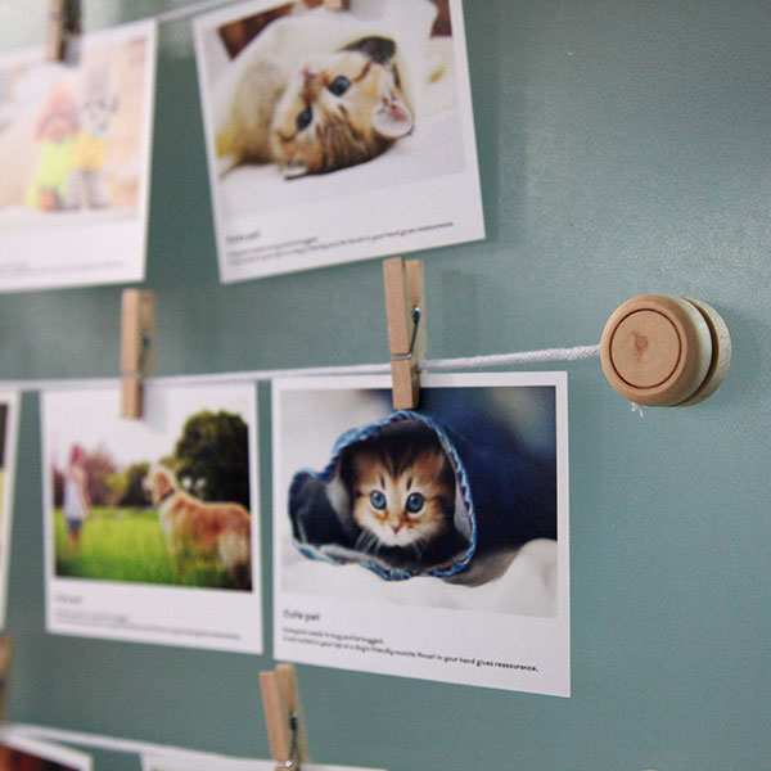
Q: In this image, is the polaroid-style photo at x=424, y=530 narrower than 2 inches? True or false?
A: False.
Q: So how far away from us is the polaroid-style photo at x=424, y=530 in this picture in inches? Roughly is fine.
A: About 16 inches.
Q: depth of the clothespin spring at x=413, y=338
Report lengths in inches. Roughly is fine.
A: About 16 inches.
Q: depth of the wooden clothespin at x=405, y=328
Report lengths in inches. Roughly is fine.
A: About 16 inches.
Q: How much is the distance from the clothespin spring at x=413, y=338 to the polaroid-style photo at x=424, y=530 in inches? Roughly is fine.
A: About 2 inches.
